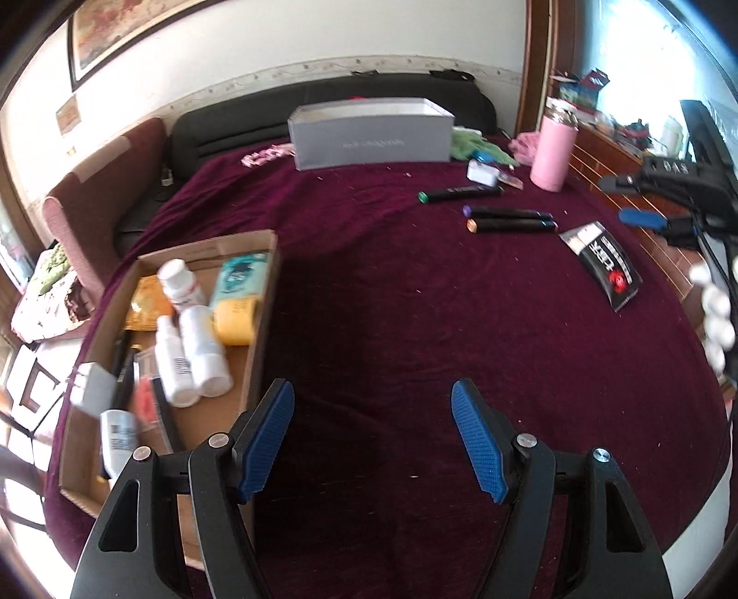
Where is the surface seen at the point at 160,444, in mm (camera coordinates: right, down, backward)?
(-168, 107, -162)

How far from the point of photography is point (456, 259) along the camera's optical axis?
0.29 meters

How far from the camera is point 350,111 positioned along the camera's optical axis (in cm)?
49.5

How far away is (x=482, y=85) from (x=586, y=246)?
1.58 metres

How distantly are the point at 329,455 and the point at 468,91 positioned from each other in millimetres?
1661

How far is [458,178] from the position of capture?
0.42 meters

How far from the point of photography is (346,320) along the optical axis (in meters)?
0.24

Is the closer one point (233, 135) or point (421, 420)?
point (421, 420)

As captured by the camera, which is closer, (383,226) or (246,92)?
(383,226)

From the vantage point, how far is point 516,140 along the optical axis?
48.7cm

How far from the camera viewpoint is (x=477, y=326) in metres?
0.23

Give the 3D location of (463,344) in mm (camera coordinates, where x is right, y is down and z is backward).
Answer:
(77, 27, -224)

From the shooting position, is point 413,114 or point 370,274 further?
point 413,114

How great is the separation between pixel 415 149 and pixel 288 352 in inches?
16.17

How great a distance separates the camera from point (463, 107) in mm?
1138

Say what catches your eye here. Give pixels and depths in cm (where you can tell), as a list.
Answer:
- labelled white bottle (118, 436)
- yellow jar (235, 315): 20.1 cm
- orange-yellow pouch (145, 303): 22.5 cm
- shallow cardboard tray (265, 317)
- black marker (166, 419): 15.8 cm
- teal packet (242, 276): 25.1 cm

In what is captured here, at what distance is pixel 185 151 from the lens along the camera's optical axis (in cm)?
109.7

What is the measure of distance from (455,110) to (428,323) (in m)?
1.45
